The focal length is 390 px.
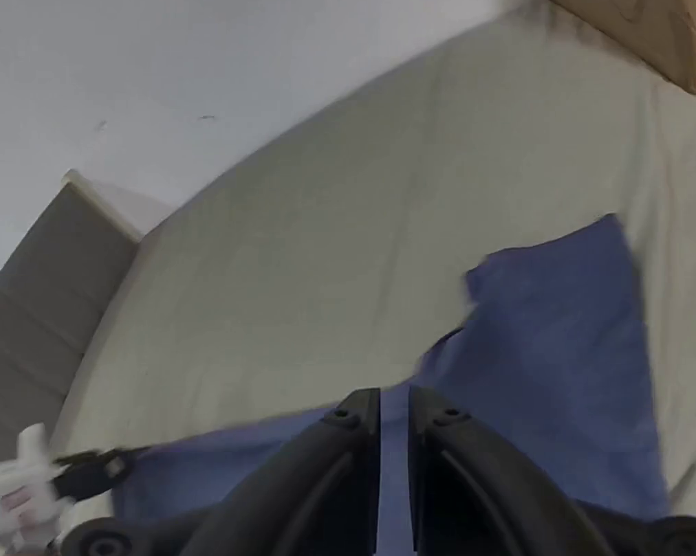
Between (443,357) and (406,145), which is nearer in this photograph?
(443,357)

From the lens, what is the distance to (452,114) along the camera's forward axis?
1.829ft

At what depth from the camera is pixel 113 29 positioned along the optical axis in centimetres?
80.8

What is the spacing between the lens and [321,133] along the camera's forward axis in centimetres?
84.5

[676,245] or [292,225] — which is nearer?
[676,245]

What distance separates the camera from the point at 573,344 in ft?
0.856

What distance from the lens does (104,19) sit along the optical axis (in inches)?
30.83

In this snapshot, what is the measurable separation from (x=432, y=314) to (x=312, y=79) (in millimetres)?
793

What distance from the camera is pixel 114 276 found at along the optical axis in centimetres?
121.5

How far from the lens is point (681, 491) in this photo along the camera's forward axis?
0.518 ft

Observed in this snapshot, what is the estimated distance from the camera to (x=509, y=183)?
400mm

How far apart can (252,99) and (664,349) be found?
1.045 m

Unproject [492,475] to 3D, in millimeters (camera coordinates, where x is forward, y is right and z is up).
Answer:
(68, 27, -40)

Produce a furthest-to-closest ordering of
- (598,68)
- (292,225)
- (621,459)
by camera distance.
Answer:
(292,225) > (598,68) > (621,459)

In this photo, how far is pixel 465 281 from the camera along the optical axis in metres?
0.363

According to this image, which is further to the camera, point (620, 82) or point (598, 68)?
point (598, 68)

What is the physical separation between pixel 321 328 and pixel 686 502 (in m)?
0.386

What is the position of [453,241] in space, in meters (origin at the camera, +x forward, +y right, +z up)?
(0.403, 0.112, 0.038)

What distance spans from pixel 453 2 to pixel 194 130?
796mm

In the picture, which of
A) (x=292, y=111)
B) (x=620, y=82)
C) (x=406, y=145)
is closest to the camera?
(x=620, y=82)

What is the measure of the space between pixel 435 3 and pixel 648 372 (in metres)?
0.886

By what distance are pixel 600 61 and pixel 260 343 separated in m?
0.623

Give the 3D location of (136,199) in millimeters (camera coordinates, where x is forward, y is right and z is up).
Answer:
(1254, -760, 258)
